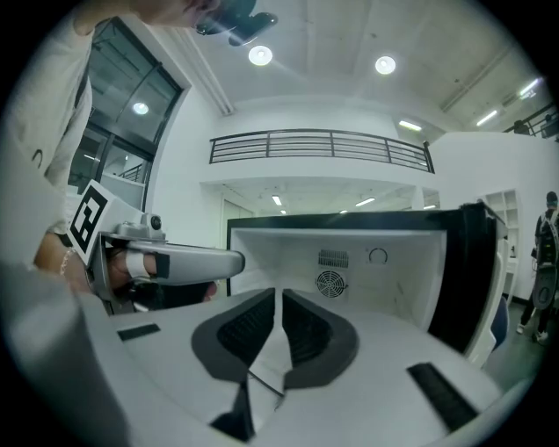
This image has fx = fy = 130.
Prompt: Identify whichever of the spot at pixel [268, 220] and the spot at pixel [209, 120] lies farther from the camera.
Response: the spot at pixel [209, 120]

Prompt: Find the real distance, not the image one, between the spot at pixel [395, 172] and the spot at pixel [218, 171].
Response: approx. 14.1 feet

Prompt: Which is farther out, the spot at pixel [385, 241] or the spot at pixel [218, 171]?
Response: the spot at pixel [218, 171]

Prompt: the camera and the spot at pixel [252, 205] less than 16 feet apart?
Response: no

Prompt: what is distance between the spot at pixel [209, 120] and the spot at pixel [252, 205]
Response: approx. 14.7 feet

